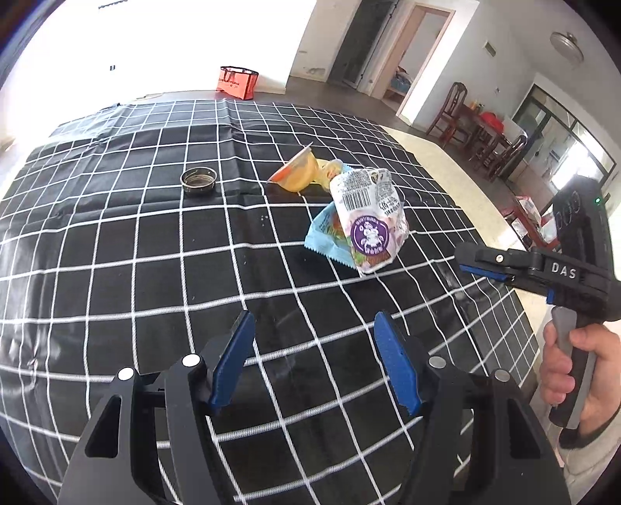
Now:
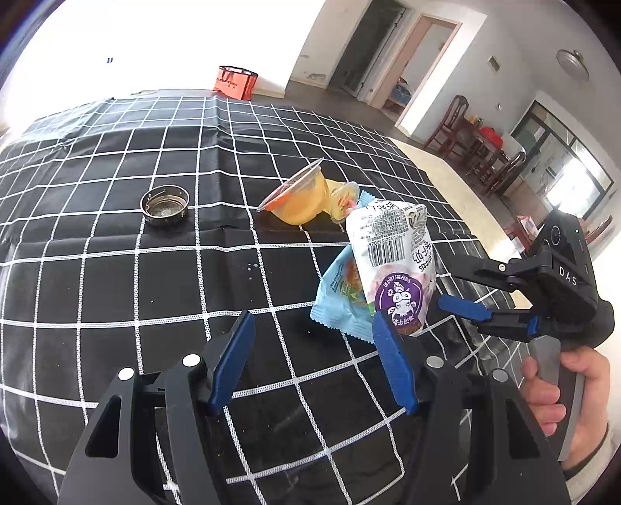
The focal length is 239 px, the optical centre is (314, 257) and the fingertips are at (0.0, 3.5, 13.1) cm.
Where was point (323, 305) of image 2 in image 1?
[312, 235]
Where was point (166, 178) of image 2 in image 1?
[195, 163]
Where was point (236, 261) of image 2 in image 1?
[253, 215]
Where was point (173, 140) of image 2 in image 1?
[196, 136]
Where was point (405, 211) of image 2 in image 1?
[368, 171]
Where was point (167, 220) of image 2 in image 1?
[202, 189]
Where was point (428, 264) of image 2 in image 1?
[393, 211]
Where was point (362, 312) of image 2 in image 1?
[342, 244]
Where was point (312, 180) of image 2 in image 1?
[304, 159]
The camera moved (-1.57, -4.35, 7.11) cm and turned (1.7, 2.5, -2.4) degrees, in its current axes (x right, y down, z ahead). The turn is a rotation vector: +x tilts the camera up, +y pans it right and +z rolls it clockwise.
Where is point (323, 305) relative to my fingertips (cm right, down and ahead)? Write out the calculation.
In image 1: (312, 235)
Lens distortion: small
With the camera's turn undone = (312, 235) rotated by (-1.7, -2.5, 2.4) degrees = (302, 242)
Shift in y = 242 - 305 = -63 px
Pixels from centre = 242 - 257 = -15 px
Depth = (focal length * move down - pixels from centre * move ahead) / shift = (239 * (-4.35) - (-15) * 7.11) / (-63) = (-1039.65 - (-106.65)) / (-63) = -933 / (-63) = 14.8 cm
Right of the camera = (x - centre x) * depth / focal length = (323 - 314) * 14.8 / 239 = 0.6 cm
Down from the camera = (y - centre y) * depth / focal length = (305 - 257) * 14.8 / 239 = 3.0 cm
Offset = (right, down, depth) - fingertips = (0.6, 3.0, 14.8) - (0.0, 3.5, 13.1) = (0.6, -0.5, 1.7) cm
Between the fingers? no
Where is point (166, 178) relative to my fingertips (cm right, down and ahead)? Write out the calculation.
In image 1: (195, 163)
Lens distortion: too large to triangulate
Depth: about 19.6 cm
Right of the camera: about -14.8 cm
Down from the camera: about -7.8 cm
Offset = (right, down, depth) - fingertips = (-14.8, -7.8, 19.6) - (0.0, 3.5, 13.1) = (-14.8, -11.3, 6.5) cm
Between the fingers? no
